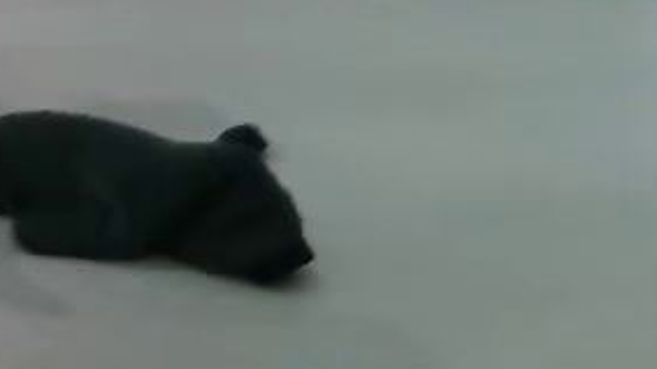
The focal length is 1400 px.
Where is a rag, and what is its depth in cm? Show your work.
Location: (110, 196)
Edges: (91, 260), (109, 119)
Span in the image = sqrt((109 - 91)^2 + (260 - 119)^2) = 142 px
True span: about 4.6 cm
Distance from the camera = focal length * true span / span in the image = 1400 * 4.6 / 142 = 45.4 cm
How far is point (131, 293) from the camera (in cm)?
43.3
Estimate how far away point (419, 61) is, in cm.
69.5
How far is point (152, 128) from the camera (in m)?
0.568
